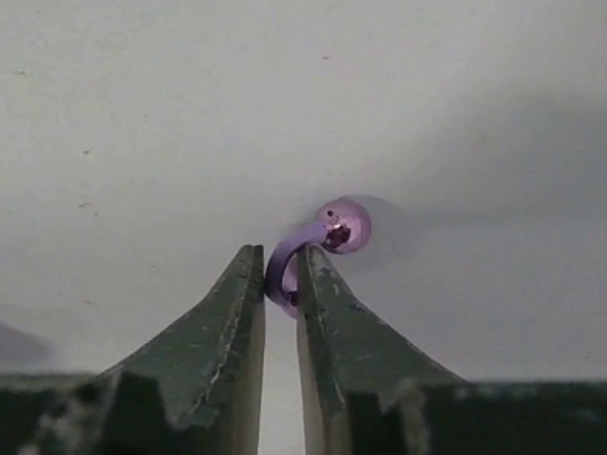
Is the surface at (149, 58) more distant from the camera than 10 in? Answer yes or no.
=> no
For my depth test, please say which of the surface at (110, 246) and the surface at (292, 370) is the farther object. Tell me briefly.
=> The more distant is the surface at (292, 370).
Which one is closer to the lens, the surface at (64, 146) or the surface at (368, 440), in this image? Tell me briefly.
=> That's the surface at (368, 440).
